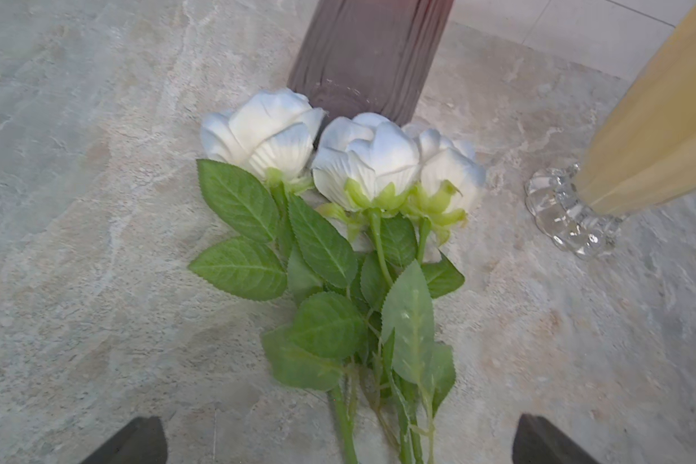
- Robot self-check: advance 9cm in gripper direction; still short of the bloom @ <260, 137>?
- Yep
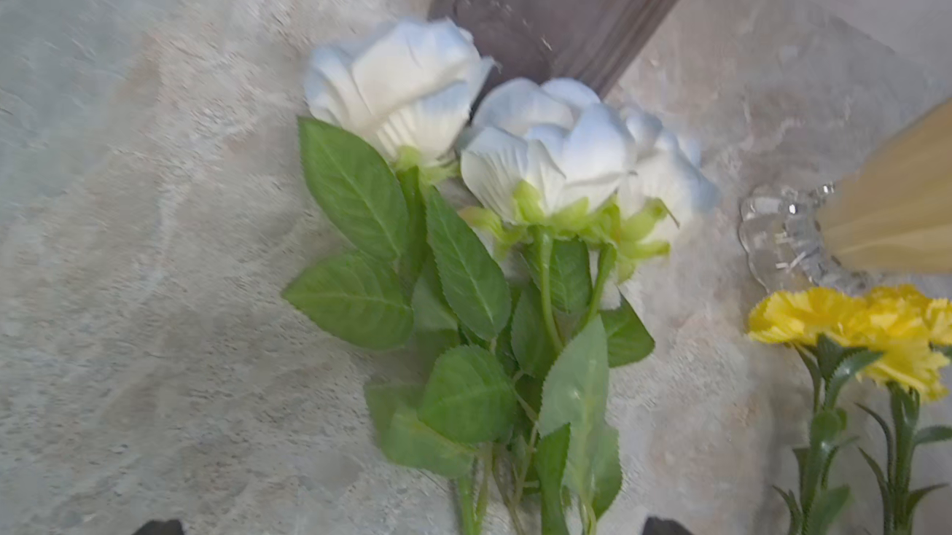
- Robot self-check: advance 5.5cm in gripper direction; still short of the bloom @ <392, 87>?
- Yep
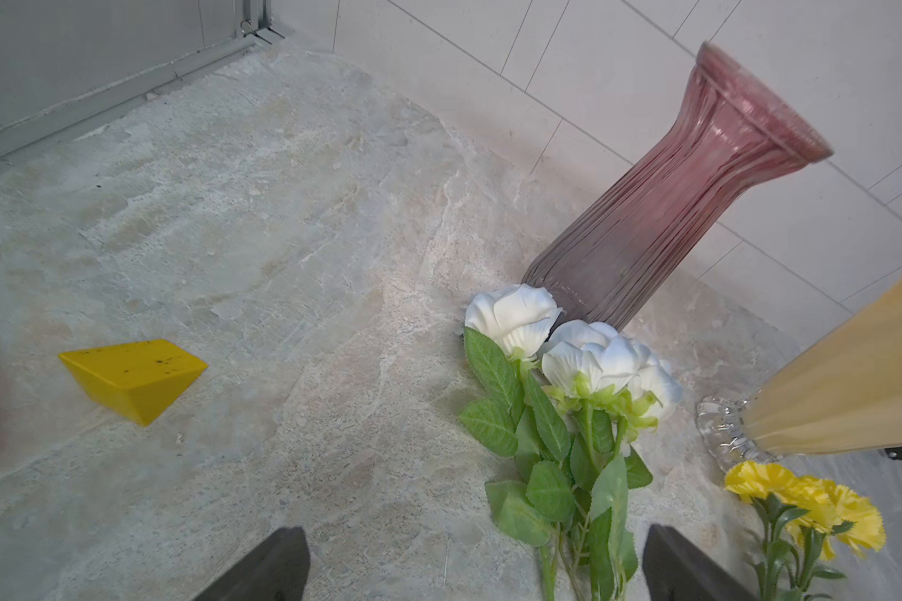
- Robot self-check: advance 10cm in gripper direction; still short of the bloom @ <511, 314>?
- Yep
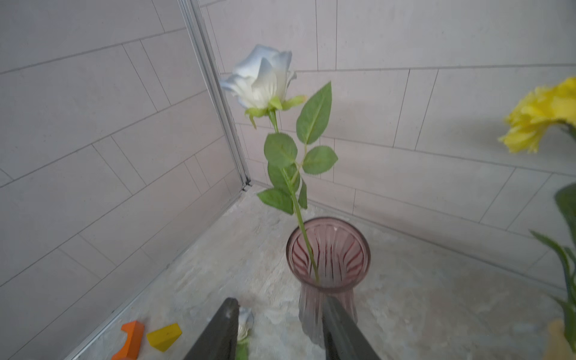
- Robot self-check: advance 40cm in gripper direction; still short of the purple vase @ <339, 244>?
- Nope
